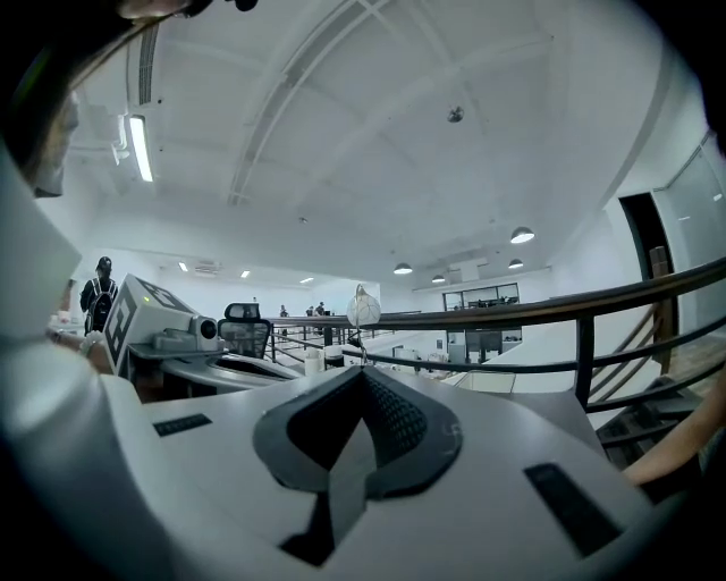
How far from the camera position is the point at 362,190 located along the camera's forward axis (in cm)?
290.9

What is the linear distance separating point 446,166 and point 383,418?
10.765 feet

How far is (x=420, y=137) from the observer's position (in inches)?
74.69

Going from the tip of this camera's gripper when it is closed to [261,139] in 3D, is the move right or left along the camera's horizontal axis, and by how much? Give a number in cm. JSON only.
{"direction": "left", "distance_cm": 130.7}

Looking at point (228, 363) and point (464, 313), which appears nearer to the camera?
point (228, 363)

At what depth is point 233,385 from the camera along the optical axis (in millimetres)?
77

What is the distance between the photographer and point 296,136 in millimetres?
1808

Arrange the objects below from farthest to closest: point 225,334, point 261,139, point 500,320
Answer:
point 261,139 > point 225,334 > point 500,320

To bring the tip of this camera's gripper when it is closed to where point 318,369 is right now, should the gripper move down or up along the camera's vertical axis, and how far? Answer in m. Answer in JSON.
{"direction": "down", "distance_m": 0.287}

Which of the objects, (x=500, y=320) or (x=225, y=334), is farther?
(x=225, y=334)

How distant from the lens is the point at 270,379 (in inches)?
3.73

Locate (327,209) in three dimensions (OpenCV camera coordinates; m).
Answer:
(-0.759, -1.616, 3.402)

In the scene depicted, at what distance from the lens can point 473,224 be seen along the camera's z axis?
3531mm

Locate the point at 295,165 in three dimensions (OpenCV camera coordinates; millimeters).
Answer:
(-1066, -1901, 2267)

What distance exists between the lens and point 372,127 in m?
1.791

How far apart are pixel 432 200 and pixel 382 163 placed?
50.77 inches

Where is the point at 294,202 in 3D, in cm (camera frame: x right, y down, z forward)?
(-137.9, -166.9, 310.1)

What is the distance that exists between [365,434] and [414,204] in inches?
144.56

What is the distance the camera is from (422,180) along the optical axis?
264.5cm

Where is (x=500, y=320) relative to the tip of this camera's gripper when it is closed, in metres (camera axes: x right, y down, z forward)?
(0.459, 0.062, 0.362)

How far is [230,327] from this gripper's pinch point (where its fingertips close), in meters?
1.573

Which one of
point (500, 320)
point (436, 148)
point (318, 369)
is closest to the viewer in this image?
point (500, 320)

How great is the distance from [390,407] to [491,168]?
360.9 centimetres

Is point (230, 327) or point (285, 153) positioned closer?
point (230, 327)

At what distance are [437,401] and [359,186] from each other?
130.77 inches

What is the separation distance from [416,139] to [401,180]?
2.648 feet

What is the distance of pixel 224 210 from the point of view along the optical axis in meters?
2.663
